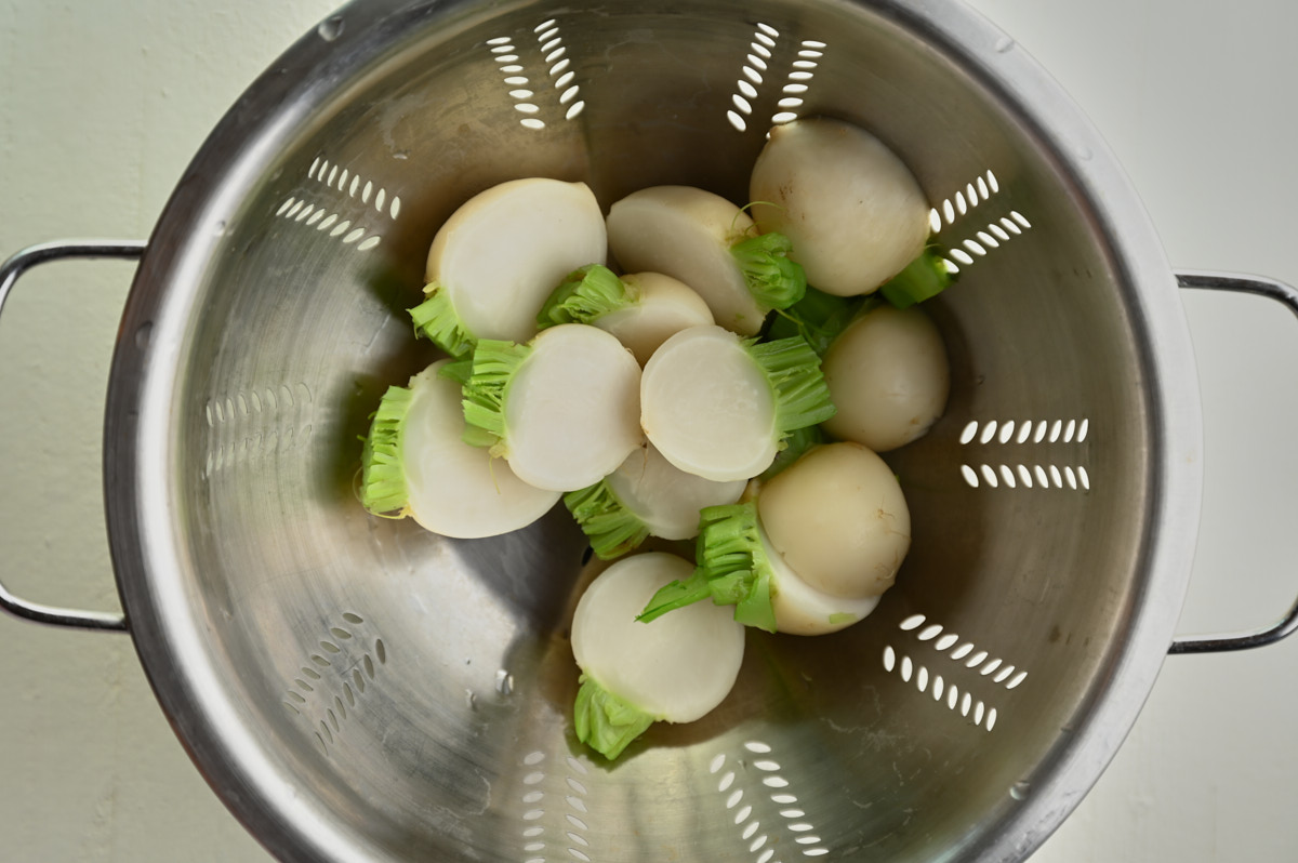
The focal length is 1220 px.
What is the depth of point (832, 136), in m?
0.298
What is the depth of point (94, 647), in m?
0.356
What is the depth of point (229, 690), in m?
0.259
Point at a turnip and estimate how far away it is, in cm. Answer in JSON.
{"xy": [799, 545], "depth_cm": 30.1}
